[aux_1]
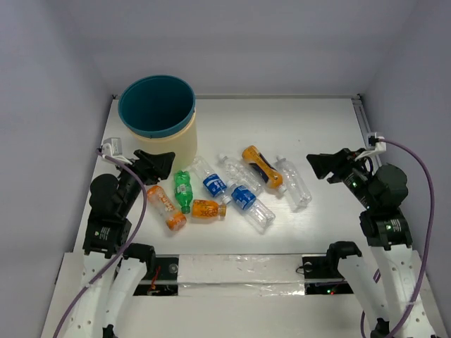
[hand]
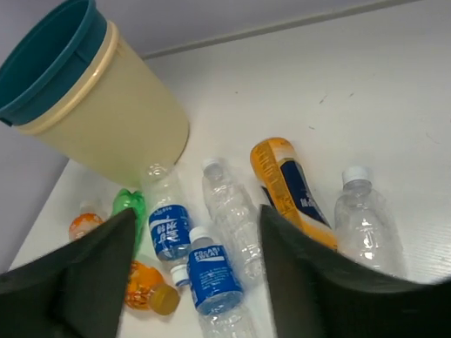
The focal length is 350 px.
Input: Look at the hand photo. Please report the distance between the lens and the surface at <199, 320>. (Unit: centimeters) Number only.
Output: 46.3
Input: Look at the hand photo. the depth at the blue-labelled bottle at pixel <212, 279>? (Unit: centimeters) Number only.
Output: 42.1
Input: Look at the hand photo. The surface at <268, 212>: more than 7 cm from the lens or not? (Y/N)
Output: Y.
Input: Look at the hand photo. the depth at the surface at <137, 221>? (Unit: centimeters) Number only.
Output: 60.6
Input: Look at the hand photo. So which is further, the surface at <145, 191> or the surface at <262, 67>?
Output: surface at <262, 67>
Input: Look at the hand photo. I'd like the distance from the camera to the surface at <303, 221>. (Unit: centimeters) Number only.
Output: 39.6
